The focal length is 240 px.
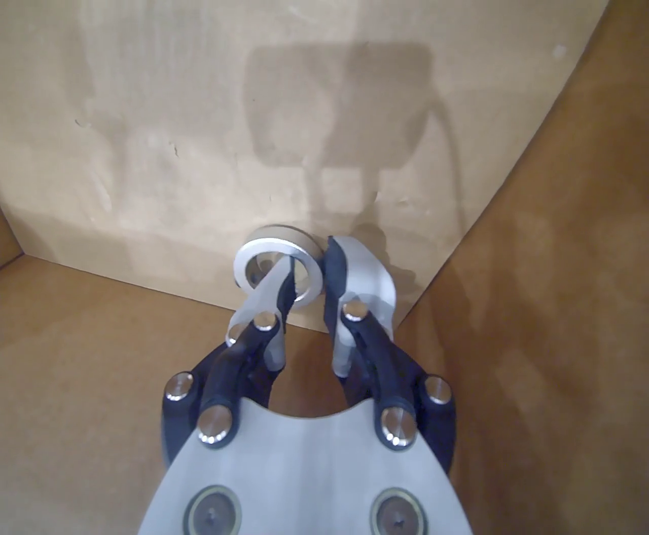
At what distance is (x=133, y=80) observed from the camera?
94 millimetres

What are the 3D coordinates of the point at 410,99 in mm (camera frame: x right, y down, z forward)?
(36, -59, 86)

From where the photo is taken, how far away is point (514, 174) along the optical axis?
0.093 m

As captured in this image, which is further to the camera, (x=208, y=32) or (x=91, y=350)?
(x=91, y=350)

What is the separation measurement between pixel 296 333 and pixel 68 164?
16.7 centimetres

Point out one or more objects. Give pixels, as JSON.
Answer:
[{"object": "white ring", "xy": [263, 251]}]

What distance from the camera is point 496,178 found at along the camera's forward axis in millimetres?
98

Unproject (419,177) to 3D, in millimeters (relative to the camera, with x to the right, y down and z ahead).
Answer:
(46, -35, 102)

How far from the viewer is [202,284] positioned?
0.163 metres

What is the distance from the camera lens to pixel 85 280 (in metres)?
0.169

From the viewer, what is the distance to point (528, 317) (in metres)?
0.074

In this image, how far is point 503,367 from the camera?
0.078 metres

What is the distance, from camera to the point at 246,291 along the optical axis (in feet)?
0.468

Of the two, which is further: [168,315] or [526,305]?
[168,315]

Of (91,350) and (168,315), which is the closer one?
(91,350)

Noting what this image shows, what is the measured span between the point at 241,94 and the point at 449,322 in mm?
136

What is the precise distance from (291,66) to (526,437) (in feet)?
0.471
